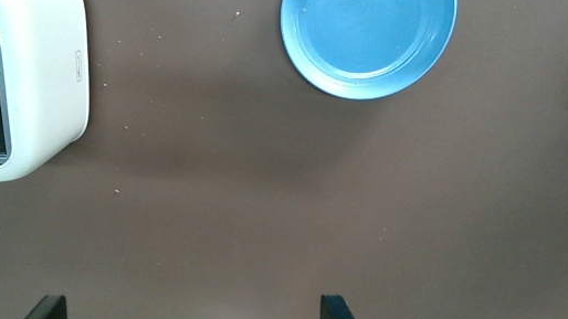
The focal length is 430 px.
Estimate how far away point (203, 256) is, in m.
0.66
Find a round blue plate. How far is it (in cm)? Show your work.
Position in the image: (369, 8)
Opposite edges: (281, 11), (455, 11)
Span in the image = 455 - 281 = 174 px
Physical span ≈ 19.6 cm
Depth = focal length · physical span / span in the image = 430 · 19.6 / 174 = 48.4 cm
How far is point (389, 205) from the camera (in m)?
0.60
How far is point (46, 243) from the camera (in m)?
0.67
